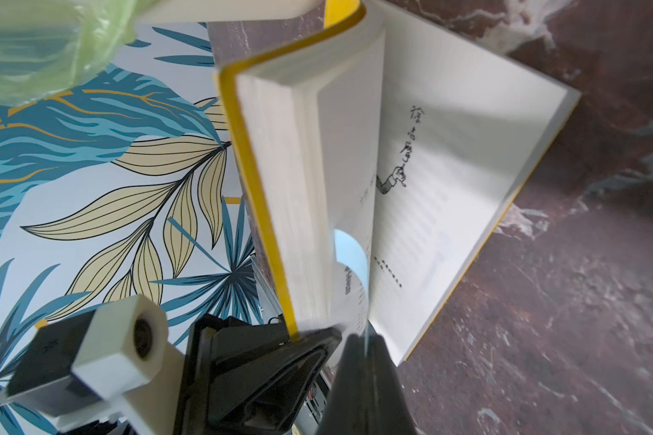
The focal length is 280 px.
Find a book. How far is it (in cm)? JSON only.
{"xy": [444, 145], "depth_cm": 13.6}
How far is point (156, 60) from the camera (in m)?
0.518
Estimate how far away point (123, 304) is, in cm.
14.1
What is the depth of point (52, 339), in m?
0.129
